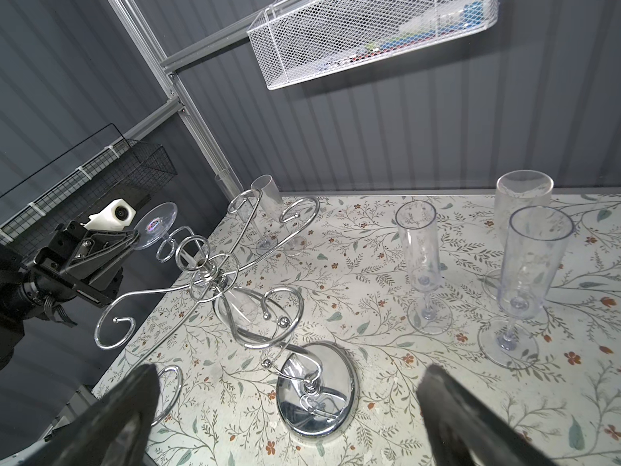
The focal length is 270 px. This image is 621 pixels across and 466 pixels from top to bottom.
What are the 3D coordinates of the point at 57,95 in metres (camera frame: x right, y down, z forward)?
(-0.602, -0.307, 0.579)

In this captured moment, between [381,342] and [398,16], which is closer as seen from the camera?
[398,16]

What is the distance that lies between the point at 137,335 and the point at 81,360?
5.47 inches

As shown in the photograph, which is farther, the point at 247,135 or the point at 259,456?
the point at 247,135

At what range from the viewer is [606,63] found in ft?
1.48

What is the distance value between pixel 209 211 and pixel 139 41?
1.708 ft

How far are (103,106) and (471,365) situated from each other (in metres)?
0.97

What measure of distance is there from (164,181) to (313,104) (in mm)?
447

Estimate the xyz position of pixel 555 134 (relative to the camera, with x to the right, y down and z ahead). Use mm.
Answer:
(460, -175, 543)

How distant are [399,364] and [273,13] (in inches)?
26.65

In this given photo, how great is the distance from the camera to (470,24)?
0.38 meters

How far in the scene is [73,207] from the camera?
0.61 metres

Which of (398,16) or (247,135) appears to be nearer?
(398,16)

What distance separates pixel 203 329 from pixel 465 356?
1.818 feet

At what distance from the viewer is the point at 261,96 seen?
0.73m

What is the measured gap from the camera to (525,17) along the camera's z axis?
0.44 m

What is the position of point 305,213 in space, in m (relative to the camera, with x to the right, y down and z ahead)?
(-0.021, -0.055, 0.817)

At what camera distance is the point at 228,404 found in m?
0.51

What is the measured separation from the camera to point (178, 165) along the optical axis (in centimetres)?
86.1

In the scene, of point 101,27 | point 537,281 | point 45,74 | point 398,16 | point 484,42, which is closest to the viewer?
point 537,281

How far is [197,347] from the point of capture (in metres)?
0.62

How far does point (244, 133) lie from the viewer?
85.8 centimetres

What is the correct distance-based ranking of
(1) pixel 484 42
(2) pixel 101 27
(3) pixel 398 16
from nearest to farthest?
(3) pixel 398 16 < (1) pixel 484 42 < (2) pixel 101 27
